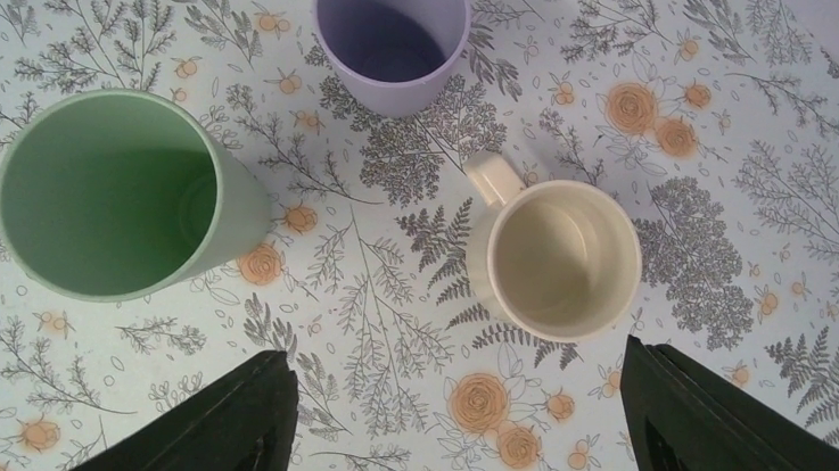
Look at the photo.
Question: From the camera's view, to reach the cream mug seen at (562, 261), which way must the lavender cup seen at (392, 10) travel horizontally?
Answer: right

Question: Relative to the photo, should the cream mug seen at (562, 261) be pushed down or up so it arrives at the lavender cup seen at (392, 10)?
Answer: up

